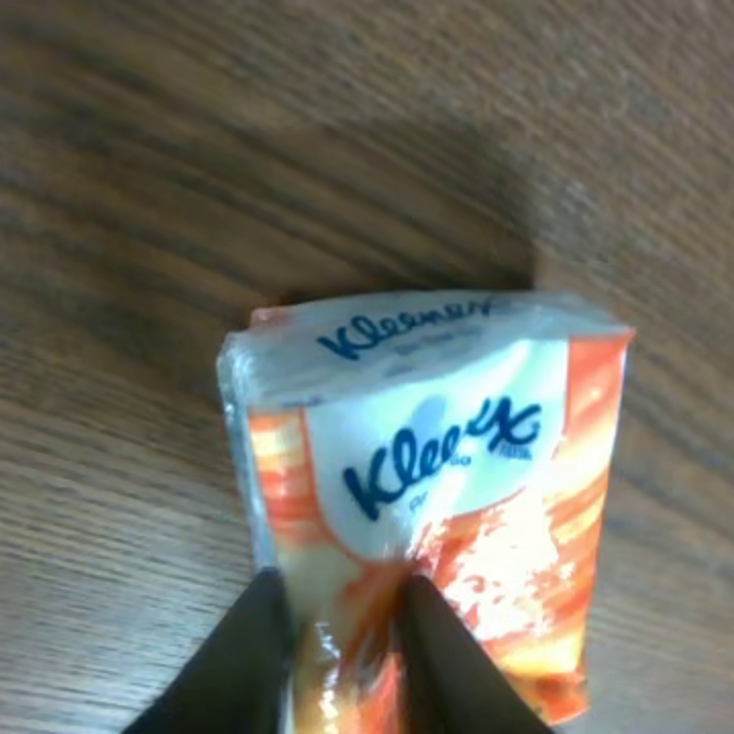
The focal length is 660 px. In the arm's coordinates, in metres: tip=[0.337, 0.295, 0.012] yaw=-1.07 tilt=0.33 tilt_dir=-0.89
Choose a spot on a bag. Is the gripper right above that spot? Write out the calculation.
Bag: at (421, 404)
Spot straight below the gripper: (339, 607)
Gap right in the image ≈ 0.007 m
Gap up in the image ≈ 0.034 m
Image right, in the arm's axes = (cos(yaw), sin(yaw)) = (cos(-1.07), sin(-1.07)) = (0.480, -0.877)
Image up, in the arm's axes = (-sin(yaw), cos(yaw)) = (0.877, 0.480)
Move = gap right × image right + gap up × image up = 0.007 × (0.480, -0.877) + 0.034 × (0.877, 0.480) = (0.033, 0.010) m
Goal = tip + move = (0.337, 0.295) + (0.033, 0.010) = (0.370, 0.305) m
Length of the move = √(0.033² + 0.010²) = 0.034 m
Lined up (within 0.02 m)? 0.034 ≥ 0.02, so no
